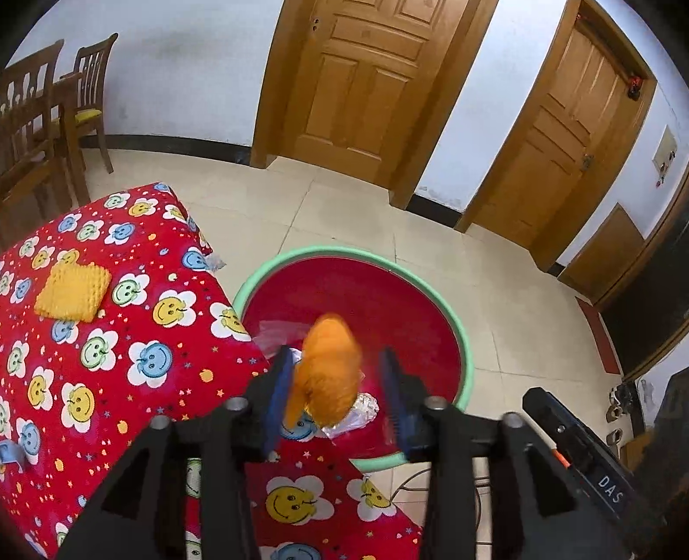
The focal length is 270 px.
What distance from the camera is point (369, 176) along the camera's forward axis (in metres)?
1.643

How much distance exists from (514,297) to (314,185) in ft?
4.316

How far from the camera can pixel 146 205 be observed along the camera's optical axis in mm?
238

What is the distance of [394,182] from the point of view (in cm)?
160.0

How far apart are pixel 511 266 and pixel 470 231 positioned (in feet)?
1.238

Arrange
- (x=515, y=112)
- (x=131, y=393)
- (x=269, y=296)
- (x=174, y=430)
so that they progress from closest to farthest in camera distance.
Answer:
1. (x=174, y=430)
2. (x=131, y=393)
3. (x=269, y=296)
4. (x=515, y=112)

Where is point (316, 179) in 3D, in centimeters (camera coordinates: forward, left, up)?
(151.0, 16.6, 59.7)

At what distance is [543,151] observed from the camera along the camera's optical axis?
129.0 centimetres

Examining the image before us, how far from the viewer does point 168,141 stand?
1295 mm

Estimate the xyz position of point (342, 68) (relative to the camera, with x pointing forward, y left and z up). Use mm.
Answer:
(1168, 7, 1202)

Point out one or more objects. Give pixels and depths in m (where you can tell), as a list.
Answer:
- red smiley cloth (126, 367): 0.131 m
- yellow sponge-like square (73, 291)

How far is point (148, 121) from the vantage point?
118.2cm

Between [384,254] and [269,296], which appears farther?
[384,254]

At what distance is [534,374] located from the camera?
0.959m

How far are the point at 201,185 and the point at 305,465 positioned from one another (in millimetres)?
1442

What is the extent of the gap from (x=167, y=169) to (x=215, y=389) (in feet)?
5.337

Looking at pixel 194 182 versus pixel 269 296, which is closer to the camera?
pixel 269 296

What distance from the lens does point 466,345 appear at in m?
0.252
